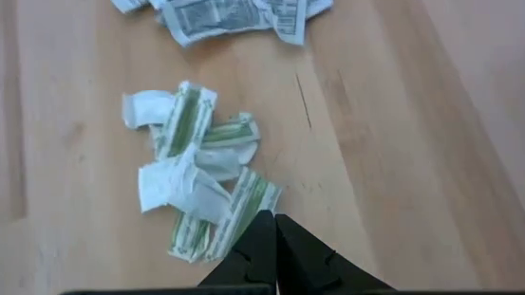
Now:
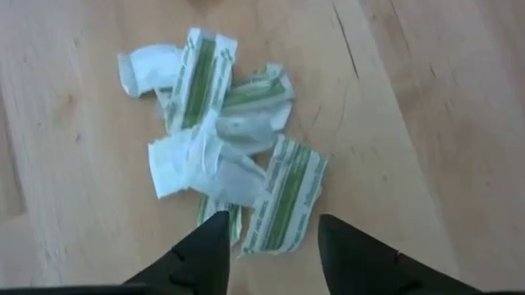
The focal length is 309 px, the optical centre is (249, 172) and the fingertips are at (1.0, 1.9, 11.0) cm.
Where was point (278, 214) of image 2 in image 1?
[238, 230]
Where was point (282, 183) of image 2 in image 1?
[243, 206]
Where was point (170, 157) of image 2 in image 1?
[155, 179]
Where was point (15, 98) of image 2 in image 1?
[33, 121]
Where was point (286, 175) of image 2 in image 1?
[247, 199]
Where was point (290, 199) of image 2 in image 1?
[249, 219]
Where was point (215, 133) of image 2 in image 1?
[193, 162]
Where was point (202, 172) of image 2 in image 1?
[180, 192]
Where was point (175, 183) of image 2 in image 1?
[157, 200]
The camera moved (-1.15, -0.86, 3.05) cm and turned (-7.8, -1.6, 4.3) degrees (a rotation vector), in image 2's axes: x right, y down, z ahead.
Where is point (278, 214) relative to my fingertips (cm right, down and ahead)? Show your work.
In image 1: (238, 230)
Lens distortion: small
Corrected for the turn = (238, 230) rotated by (7.8, 1.6, -4.3) degrees = (249, 188)
Disparity in x = 249 - 278 = -29 px
Pixels from centre = 249 - 249 = 0 px
Depth = (focal length * move right - pixels from centre * move ahead) / disparity = (309 * (-1.15) - 0 * 3.05) / (-29) = (-355.35 - 0) / (-29) = -355.35 / (-29) = 12.3 cm
Right of the camera = (x - centre x) * depth / focal length = (278 - 249) * 12.3 / 309 = 1.2 cm
Down from the camera = (y - centre y) * depth / focal length = (214 - 172) * 12.3 / 309 = 1.7 cm
From the fingertips = (right, down, depth) - fingertips = (1.2, 1.7, 12.3) - (1.0, 1.9, 11.0) = (0.2, -0.2, 1.3) cm
Would the fingertips close on that exact spot? maybe
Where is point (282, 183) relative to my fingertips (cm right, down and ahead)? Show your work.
In image 1: (243, 206)
Lens distortion: small
Corrected for the turn = (243, 206) rotated by (7.8, 1.6, -4.3) degrees = (253, 164)
Disparity in x = 253 - 282 = -29 px
Pixels from centre = 253 - 249 = 4 px
Depth = (focal length * move right - pixels from centre * move ahead) / disparity = (309 * (-1.15) - 4 * 3.05) / (-29) = (-355.35 - 12.2) / (-29) = -367.55 / (-29) = 12.7 cm
Right of the camera = (x - centre x) * depth / focal length = (282 - 249) * 12.7 / 309 = 1.4 cm
Down from the camera = (y - centre y) * depth / focal length = (183 - 172) * 12.7 / 309 = 0.5 cm
From the fingertips = (right, down, depth) - fingertips = (1.4, 0.5, 12.7) - (1.0, 1.9, 11.0) = (0.4, -1.4, 1.7) cm
Would the fingertips close on that exact spot? no
